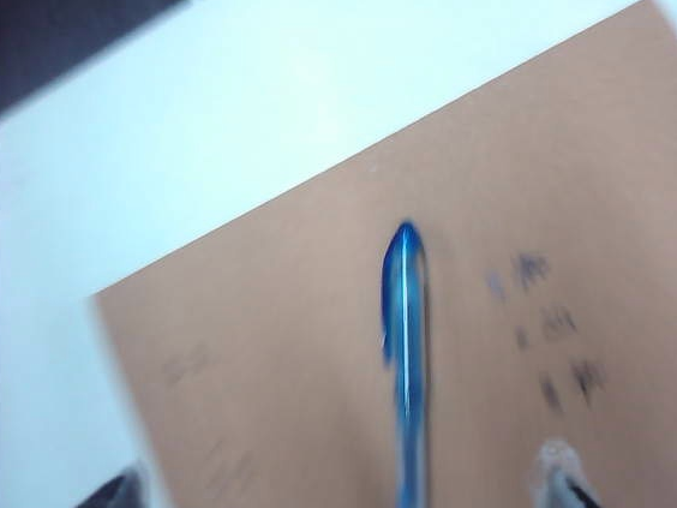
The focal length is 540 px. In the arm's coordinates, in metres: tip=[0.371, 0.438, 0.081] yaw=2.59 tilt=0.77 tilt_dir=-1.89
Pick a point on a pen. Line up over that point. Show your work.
Pen: pixel (405, 375)
Spot straight below the gripper: (425, 426)
Error right in the image ≈ -0.007 m
Error up in the image ≈ 0.018 m
Image right, in the arm's axes = (cos(yaw), sin(yaw)) = (cos(2.59), sin(2.59)) = (-0.852, 0.524)
Image up, in the arm's axes = (-sin(yaw), cos(yaw)) = (-0.524, -0.852)
Move = error right × image right + error up × image up = -0.007 × (-0.852, 0.524) + 0.018 × (-0.524, -0.852) = (-0.003, -0.019) m
Target = tip + move = (0.371, 0.438) + (-0.003, -0.019) = (0.368, 0.419) m
Distance to move = √((-0.003)² + (-0.019)²) = 0.019 m
Already lined up (within 0.02 m)? 0.019 < 0.02, so yes
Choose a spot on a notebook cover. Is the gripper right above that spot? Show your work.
Notebook cover: pixel (268, 340)
Spot straight below the gripper: (425, 426)
Error right in the image ≈ -0.066 m
Error up in the image ≈ 0.030 m
Image right, in the arm's axes = (cos(yaw), sin(yaw)) = (cos(2.59), sin(2.59)) = (-0.852, 0.524)
Image up, in the arm's axes = (-sin(yaw), cos(yaw)) = (-0.524, -0.852)
Move = error right × image right + error up × image up = -0.066 × (-0.852, 0.524) + 0.030 × (-0.524, -0.852) = (0.041, -0.060) m
Target = tip + move = (0.371, 0.438) + (0.041, -0.060) = (0.412, 0.378) m
Distance to move = √(0.041² + (-0.060)²) = 0.073 m
Lined up (within 0.02 m)? 0.073 ≥ 0.02, so no
